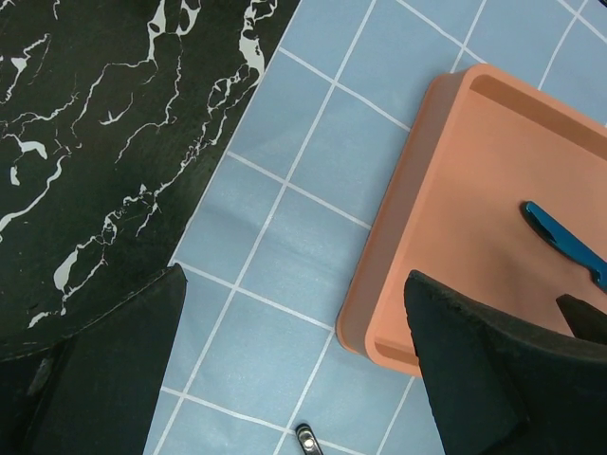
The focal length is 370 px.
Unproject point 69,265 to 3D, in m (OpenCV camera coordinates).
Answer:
(-0.143, 0.023, 0.232)

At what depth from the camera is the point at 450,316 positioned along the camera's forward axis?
104 millimetres

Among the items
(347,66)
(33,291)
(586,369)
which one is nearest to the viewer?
(586,369)

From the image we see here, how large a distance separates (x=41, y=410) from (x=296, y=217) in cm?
20.9

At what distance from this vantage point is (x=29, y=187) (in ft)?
0.736

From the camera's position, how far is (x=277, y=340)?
0.879 feet

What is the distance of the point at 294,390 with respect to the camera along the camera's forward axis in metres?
0.273

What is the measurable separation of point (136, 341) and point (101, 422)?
23mm

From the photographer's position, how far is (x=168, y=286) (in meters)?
0.133

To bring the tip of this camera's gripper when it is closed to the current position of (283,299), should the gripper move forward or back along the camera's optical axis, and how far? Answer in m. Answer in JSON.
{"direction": "forward", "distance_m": 0.118}

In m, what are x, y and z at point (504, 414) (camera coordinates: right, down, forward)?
(0.043, 0.039, 0.077)

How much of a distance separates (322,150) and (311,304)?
0.370 ft

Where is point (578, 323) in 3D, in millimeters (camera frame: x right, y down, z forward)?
(183, 61, 239)

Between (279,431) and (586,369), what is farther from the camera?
(279,431)

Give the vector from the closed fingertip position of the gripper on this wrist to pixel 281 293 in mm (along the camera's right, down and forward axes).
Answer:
(-9, 26, 118)

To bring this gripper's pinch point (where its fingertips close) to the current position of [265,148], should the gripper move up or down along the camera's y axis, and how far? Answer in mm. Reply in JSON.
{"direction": "up", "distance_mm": 76}

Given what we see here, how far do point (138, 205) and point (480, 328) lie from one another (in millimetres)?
215

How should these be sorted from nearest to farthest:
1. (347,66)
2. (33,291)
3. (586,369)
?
1. (586,369)
2. (33,291)
3. (347,66)

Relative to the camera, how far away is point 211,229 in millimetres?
252

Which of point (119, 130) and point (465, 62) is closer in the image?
point (119, 130)

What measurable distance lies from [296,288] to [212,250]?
0.065m

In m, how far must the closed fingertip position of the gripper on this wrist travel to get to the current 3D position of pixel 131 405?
0.071

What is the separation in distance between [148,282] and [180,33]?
190mm

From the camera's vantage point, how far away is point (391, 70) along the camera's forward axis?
28.0 cm

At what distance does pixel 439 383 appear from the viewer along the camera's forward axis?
0.367ft

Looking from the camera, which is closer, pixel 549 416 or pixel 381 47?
pixel 549 416

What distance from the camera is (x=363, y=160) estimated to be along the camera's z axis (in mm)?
278
